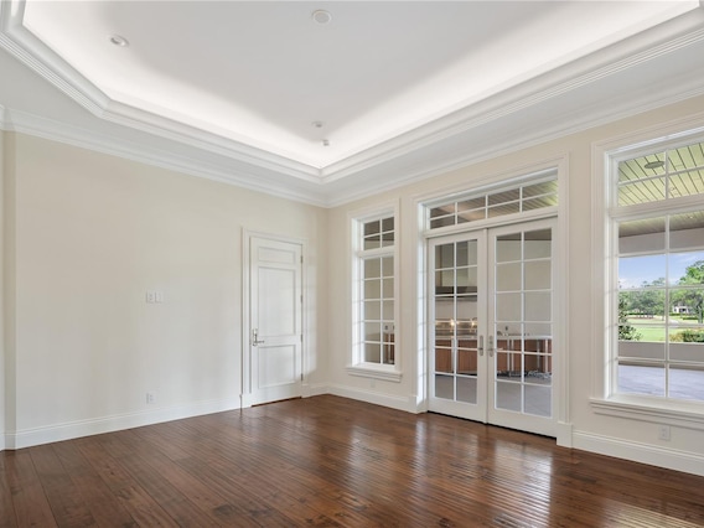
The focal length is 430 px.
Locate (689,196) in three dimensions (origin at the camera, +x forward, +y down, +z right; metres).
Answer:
(3.33, -0.54, 2.68)

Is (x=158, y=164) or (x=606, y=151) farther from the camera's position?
(x=158, y=164)

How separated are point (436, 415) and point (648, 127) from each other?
3.64 meters

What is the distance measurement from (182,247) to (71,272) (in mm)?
1150

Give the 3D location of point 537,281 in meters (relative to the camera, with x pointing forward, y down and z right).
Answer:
(4.38, 0.19, 1.91)

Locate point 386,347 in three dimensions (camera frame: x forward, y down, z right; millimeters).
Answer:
(5924, 1149, 474)

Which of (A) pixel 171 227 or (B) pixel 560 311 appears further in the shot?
(A) pixel 171 227

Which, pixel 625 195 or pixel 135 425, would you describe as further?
pixel 135 425

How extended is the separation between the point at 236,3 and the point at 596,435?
4455 mm

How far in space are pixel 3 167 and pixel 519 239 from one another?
503cm

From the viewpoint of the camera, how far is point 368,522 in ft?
8.59

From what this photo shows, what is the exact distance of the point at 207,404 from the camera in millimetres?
5246

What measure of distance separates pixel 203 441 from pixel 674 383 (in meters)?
4.17

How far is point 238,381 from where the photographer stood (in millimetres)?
5555

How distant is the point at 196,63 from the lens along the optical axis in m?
3.76

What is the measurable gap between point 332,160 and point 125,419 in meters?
4.00

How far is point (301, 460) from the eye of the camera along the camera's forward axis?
367cm

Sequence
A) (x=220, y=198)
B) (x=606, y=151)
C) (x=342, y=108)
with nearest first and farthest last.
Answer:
(x=606, y=151) → (x=342, y=108) → (x=220, y=198)

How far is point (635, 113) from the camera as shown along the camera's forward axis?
11.8ft

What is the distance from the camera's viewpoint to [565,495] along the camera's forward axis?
2905mm

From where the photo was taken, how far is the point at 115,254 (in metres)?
4.64

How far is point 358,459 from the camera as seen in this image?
368 cm

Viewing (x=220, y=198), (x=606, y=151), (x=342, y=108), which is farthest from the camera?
(x=220, y=198)
